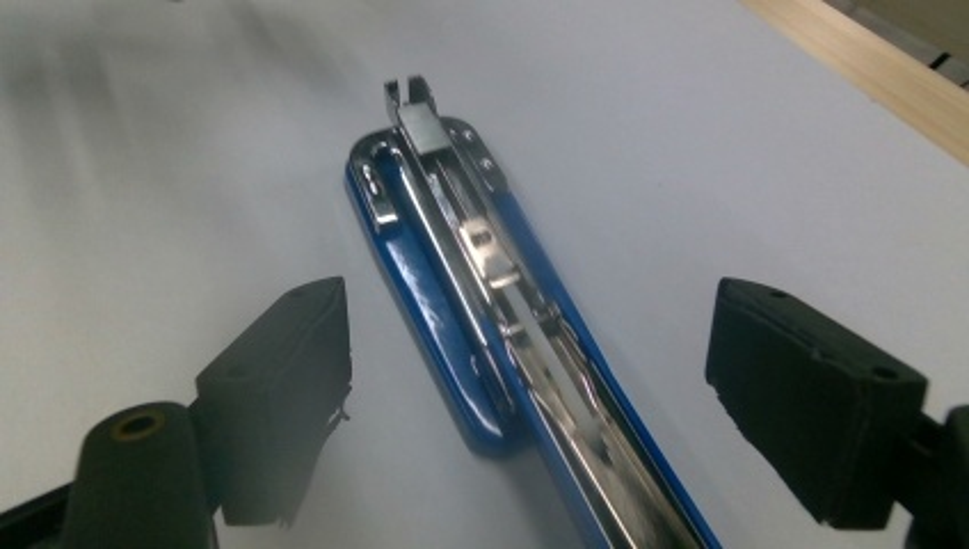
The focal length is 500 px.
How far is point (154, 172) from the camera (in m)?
0.203
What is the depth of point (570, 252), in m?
0.190
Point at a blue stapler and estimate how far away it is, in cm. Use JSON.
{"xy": [526, 383], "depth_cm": 12.9}
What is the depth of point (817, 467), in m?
0.071
